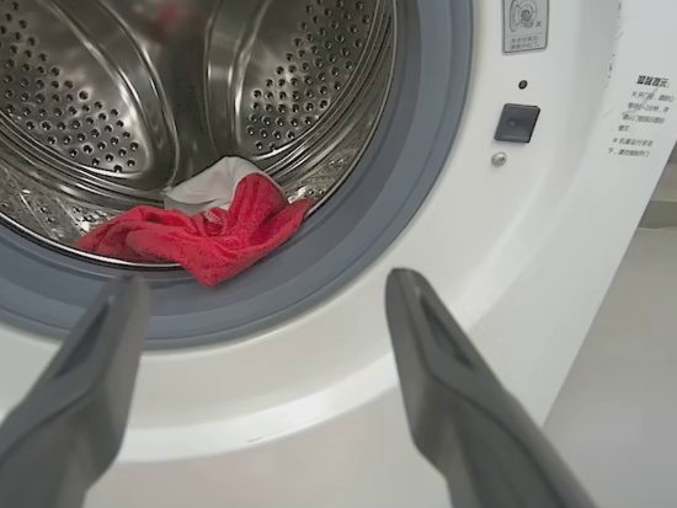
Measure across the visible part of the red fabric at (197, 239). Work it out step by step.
Physical size: about 13.7 cm
Edge pixels: (126, 260), (308, 208)
Apparent size = sqrt((308 - 126)^2 + (260 - 208)^2) = 189 px
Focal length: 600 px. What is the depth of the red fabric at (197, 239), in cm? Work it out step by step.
Distance from the camera = focal length * physical size / apparent size = 600 * 13.7 / 189 = 43.5 cm
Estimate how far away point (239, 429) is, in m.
0.42
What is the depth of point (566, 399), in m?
0.86
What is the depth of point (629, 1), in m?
0.30
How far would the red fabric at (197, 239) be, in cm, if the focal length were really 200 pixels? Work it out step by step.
Distance from the camera = focal length * physical size / apparent size = 200 * 13.7 / 189 = 14.5 cm
